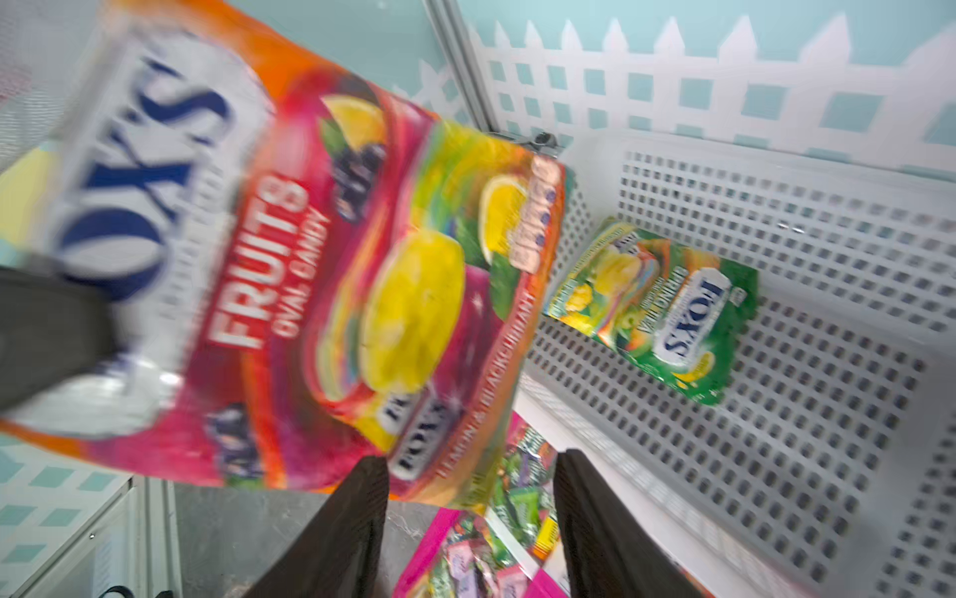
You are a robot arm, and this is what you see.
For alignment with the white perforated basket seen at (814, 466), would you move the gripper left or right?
Right.
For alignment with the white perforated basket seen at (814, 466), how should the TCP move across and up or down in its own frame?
Right: 24.9 centimeters; down: 12.7 centimeters.
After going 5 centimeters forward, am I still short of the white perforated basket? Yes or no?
Yes.
